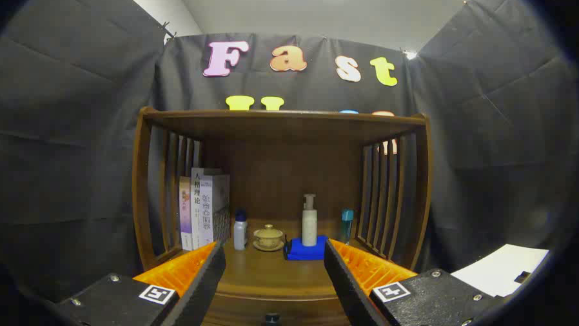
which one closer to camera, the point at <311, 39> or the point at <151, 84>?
point at <151, 84>

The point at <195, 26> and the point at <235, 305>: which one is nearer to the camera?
point at <235, 305>

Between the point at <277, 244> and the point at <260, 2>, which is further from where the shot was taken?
point at <260, 2>

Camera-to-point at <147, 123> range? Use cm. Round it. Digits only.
33

